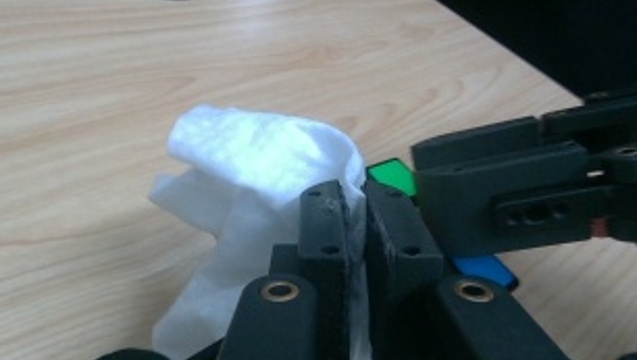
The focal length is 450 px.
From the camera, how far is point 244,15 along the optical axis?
1.023 feet

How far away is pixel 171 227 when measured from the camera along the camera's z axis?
6.83 inches

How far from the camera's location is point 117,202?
0.175 m

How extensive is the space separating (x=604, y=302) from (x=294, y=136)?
0.661ft

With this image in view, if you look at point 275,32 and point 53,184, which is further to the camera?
point 275,32

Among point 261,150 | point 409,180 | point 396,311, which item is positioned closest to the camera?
point 396,311

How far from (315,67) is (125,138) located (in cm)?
13.3

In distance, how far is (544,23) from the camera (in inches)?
39.59

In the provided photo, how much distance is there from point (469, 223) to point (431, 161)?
39mm

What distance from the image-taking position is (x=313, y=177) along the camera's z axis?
0.090m

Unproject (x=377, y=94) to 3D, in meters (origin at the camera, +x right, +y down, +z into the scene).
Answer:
(0.037, -0.053, 0.289)

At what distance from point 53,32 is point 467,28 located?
0.332m

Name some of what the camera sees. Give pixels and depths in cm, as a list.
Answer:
- white wipe [252,165]: 9.0 cm

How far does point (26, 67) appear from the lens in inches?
8.40

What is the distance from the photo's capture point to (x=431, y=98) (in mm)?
308

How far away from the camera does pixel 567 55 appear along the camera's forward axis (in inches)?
38.70

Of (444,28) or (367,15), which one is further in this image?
(444,28)

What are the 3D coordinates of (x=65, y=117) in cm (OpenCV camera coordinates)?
(-11.2, -2.8, 19.8)
